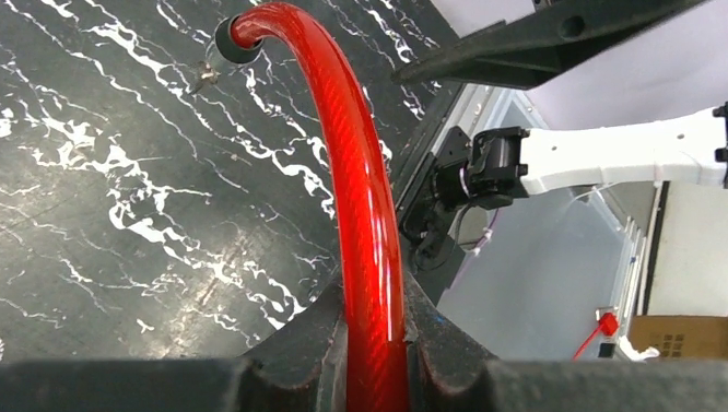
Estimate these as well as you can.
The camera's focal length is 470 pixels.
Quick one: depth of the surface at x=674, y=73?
68 cm

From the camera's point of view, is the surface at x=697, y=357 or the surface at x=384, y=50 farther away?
the surface at x=697, y=357

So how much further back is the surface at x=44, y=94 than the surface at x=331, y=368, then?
33 cm

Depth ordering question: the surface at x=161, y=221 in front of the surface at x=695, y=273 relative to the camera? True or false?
true

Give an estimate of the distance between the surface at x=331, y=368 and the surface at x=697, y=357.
237 cm

